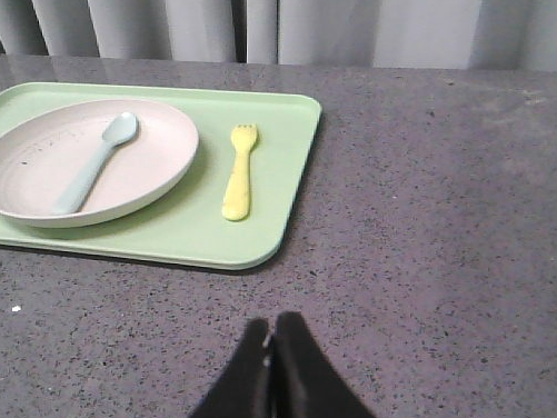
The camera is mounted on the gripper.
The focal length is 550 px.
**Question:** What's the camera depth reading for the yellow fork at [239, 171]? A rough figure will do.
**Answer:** approx. 494 mm

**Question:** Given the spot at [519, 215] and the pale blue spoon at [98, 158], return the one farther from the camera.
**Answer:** the pale blue spoon at [98, 158]

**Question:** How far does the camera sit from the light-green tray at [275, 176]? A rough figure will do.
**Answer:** approx. 492 mm

